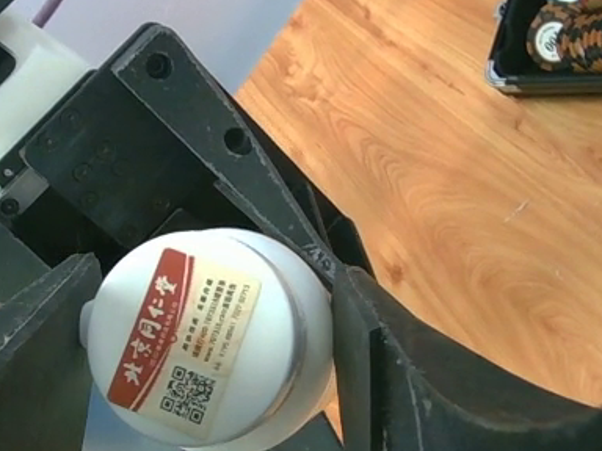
Operator: Compare the depth of point (571, 342) and point (146, 386); which is closer to the camera?
(A) point (571, 342)
(B) point (146, 386)
Robot: B
Operator: How far into the scene is point (576, 132), counting from the camera?
(A) 22.8 cm
(B) 46.1 cm
Robot: B
Operator: Using depth, how far is point (388, 85) from point (576, 132)?
(A) 18.7 cm
(B) 9.3 cm
Robot: A
Operator: What's the camera depth reading for point (388, 85)?
(A) 60.2 cm
(B) 36.1 cm
Robot: A
